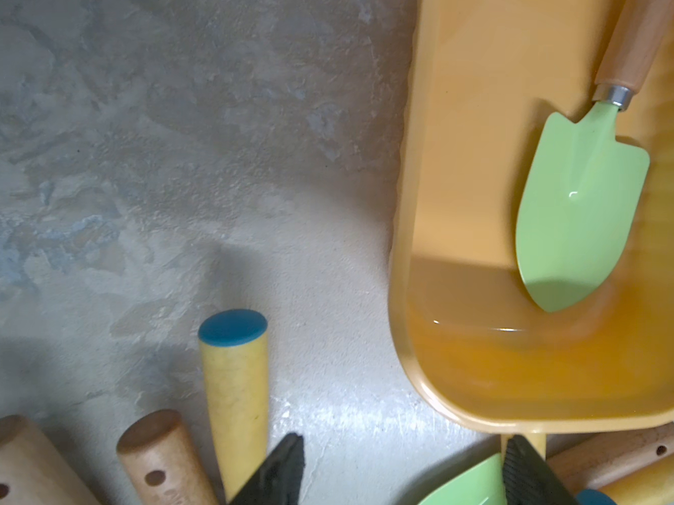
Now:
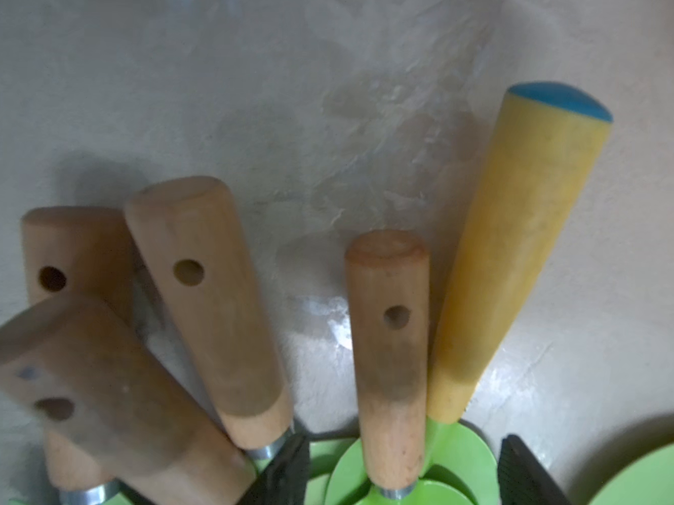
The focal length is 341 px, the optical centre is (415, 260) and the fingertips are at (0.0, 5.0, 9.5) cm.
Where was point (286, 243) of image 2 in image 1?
[103, 425]
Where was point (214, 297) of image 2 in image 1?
[21, 499]
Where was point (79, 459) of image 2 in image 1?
out of view
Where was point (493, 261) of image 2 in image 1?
[218, 423]
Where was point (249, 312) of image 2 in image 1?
[56, 497]
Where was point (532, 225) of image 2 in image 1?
[229, 401]
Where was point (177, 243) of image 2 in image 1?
out of view
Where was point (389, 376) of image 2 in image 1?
out of view
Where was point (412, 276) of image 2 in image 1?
[159, 450]
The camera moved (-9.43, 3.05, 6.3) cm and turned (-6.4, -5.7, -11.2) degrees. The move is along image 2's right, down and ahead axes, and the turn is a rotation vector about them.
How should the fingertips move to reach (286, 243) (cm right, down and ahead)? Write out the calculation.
Match in image 1: (103, 425)
Lens distortion: small
Corrected for the turn = (103, 425) rotated by (6.4, 5.7, 11.2) degrees = (150, 317)
Shift in x = 150 - 286 = -136 px
Pixels from centre = 150 - 415 = -265 px
Depth = (focal length × move right - pixels from centre × move ahead) / shift = (341 × (-9.43) - (-265) × 6.3) / (-136) = (-3215.63 - (-1669.5)) / (-136) = -1546.13 / (-136) = 11.4 cm
Right of the camera = (x - centre x) × depth / focal length = (286 - 415) × 11.4 / 341 = -4.3 cm
Down from the camera = (y - centre y) × depth / focal length = (243 - 260) × 11.4 / 341 = -0.6 cm
Offset = (right, down, depth) - fingertips = (-4.3, -0.6, 11.4) - (0.0, 5.0, 9.5) = (-4.3, -5.6, 1.9) cm
Between the fingers? no
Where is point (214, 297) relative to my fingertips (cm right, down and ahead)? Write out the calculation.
Match in image 1: (21, 499)
Lens distortion: small
Corrected for the turn = (21, 499) rotated by (6.4, 5.7, 11.2) degrees = (81, 362)
Shift in x = 81 - 214 = -133 px
Pixels from centre = 81 - 415 = -334 px
Depth = (focal length × move right - pixels from centre × move ahead) / shift = (341 × (-9.43) - (-334) × 6.3) / (-133) = (-3215.63 - (-2104.2)) / (-133) = -1111.43 / (-133) = 8.4 cm
Right of the camera = (x - centre x) × depth / focal length = (214 - 415) × 8.4 / 341 = -5.0 cm
Down from the camera = (y - centre y) × depth / focal length = (297 - 260) × 8.4 / 341 = 0.9 cm
Offset = (right, down, depth) - fingertips = (-5.0, 0.9, 8.4) - (0.0, 5.0, 9.5) = (-5.0, -4.1, -1.1) cm
Between the fingers? no
